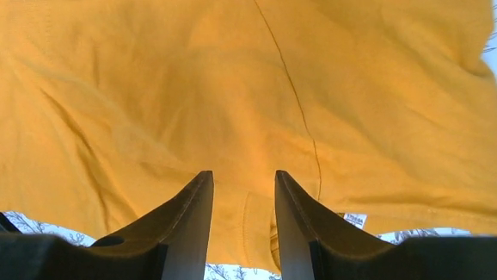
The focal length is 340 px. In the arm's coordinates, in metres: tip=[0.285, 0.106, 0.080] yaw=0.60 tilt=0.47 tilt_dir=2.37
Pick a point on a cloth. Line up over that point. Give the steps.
Cloth: at (145, 55)
Spot straight below the gripper: (254, 127)
Error right in the image ≈ -0.056 m
Error up in the image ≈ 0.044 m
Image right, in the arm's axes = (cos(yaw), sin(yaw)) = (cos(0.60), sin(0.60)) = (0.825, 0.565)
Image up, in the arm's axes = (-sin(yaw), cos(yaw)) = (-0.565, 0.825)
Move = error right × image right + error up × image up = -0.056 × (0.825, 0.565) + 0.044 × (-0.565, 0.825) = (-0.071, 0.005) m
Target = tip + move = (0.285, 0.106) + (-0.071, 0.005) = (0.214, 0.111) m
Length of the move = √((-0.071)² + 0.005²) = 0.071 m
Lined up already (within 0.02 m)? 0.071 ≥ 0.02, so no
